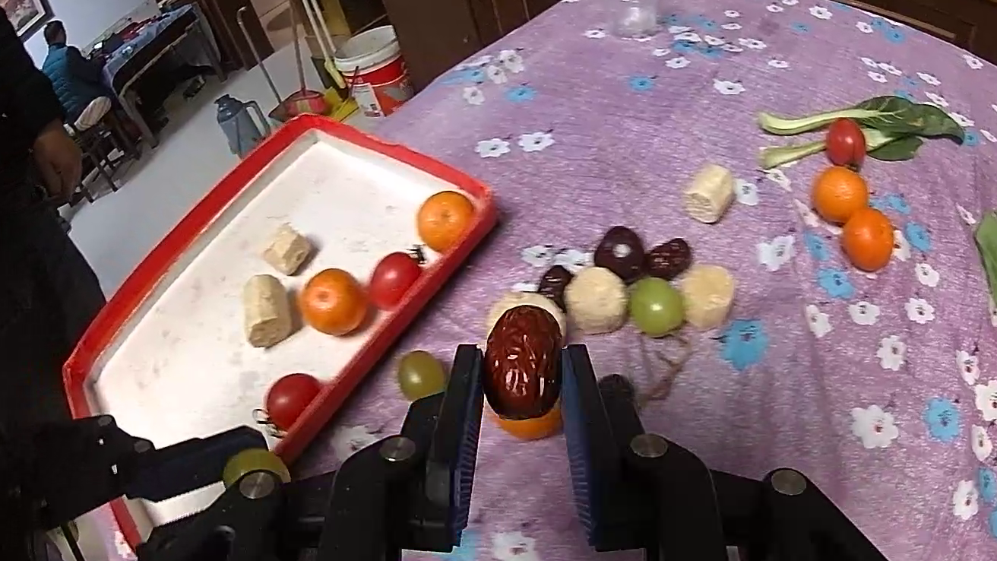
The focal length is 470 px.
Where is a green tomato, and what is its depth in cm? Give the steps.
Location: (655, 304)
Opposite edges: (656, 278), (656, 337)
Size in the image = 337 - 278 = 59 px
True size: about 2.7 cm
Distance = focal length * true size / size in the image = 470 * 2.7 / 59 = 21.5 cm
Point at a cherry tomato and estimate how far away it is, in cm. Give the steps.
Location: (393, 277)
Opposite edges: (372, 302), (410, 256)
Size in the image = sqrt((410 - 372)^2 + (302 - 256)^2) = 60 px
True size: about 3.2 cm
Distance = focal length * true size / size in the image = 470 * 3.2 / 60 = 25.1 cm
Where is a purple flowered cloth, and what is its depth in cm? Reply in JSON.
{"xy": [887, 382], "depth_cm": 16.6}
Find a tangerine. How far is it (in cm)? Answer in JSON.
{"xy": [840, 191], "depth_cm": 21.8}
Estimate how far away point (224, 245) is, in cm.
30.8
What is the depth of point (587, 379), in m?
0.103
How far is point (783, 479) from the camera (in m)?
0.066
